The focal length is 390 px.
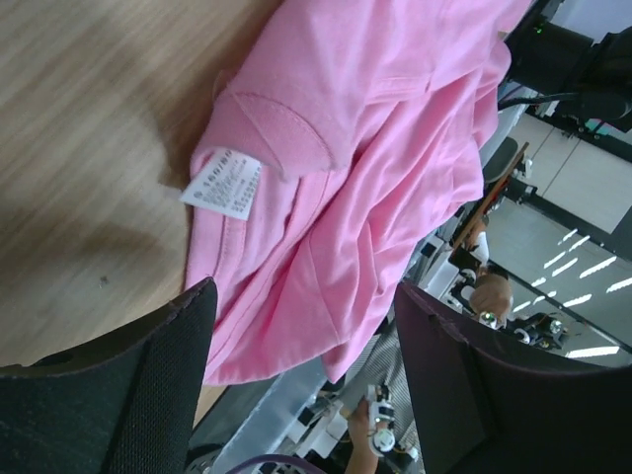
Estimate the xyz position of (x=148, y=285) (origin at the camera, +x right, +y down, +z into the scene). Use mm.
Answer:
(-63, 18, 145)

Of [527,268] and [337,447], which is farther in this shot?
[527,268]

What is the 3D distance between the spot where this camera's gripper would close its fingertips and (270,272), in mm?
75

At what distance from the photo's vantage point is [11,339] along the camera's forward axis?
108 millimetres

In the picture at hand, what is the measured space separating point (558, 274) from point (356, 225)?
13.868 ft

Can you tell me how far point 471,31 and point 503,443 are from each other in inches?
8.78

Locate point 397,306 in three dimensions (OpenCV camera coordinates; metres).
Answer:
(0.029, 0.024, 0.140)

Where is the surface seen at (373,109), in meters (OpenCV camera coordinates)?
(0.030, -0.068, 0.204)

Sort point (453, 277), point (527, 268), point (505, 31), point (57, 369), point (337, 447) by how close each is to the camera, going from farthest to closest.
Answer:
point (527, 268), point (453, 277), point (337, 447), point (505, 31), point (57, 369)

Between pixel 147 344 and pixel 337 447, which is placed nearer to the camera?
pixel 147 344

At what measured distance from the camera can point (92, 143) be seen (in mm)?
94

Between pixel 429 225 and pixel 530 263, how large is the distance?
4.064 metres

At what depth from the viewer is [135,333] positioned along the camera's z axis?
9.2 cm

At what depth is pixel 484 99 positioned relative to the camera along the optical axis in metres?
0.310

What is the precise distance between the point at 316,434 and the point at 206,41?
966mm

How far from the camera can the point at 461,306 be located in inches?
39.29

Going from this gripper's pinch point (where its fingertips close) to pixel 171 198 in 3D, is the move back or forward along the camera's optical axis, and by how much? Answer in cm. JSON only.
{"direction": "back", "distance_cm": 2.1}

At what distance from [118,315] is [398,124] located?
0.575 feet

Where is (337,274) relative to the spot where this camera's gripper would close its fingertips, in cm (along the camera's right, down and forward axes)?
(1.5, 0.3, 8.4)

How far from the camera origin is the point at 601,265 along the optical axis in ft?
11.710

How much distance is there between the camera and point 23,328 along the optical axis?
0.357 ft

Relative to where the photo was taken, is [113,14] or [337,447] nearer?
[113,14]

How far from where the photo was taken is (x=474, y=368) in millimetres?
77

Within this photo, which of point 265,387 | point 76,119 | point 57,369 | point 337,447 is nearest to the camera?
point 57,369

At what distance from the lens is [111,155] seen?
0.100 meters

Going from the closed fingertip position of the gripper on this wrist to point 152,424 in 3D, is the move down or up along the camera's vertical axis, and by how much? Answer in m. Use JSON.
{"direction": "down", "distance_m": 0.023}

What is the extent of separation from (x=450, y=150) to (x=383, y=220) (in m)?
0.073
